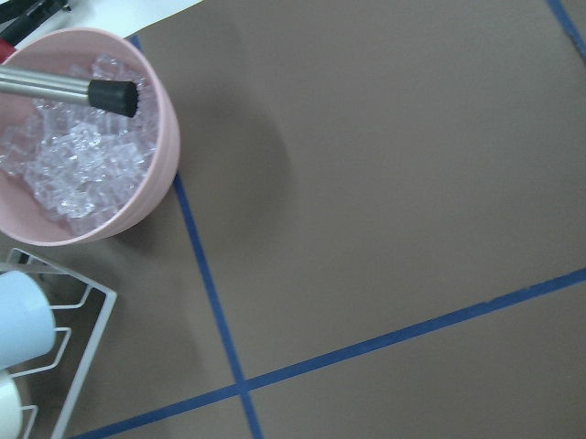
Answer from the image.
what is distance of pixel x=455, y=83 to the camera
Use cm. Don't use digits.
forty centimetres

How far away from the viewer does the pink ice bowl seen at x=160, y=175 sit, in cm? Don't use digits.
thirty-seven centimetres

Pixel x=514, y=294 and pixel x=277, y=187: which of them is farther from the lens?
pixel x=277, y=187

What's the z-distance of pixel x=378, y=375 from the camera, in cm? Don't use digits.
thirty-seven centimetres

How far do you reckon the pink ice bowl seen at x=160, y=175 is from pixel x=514, y=294, in cm? Don't use digits.
thirty-two centimetres

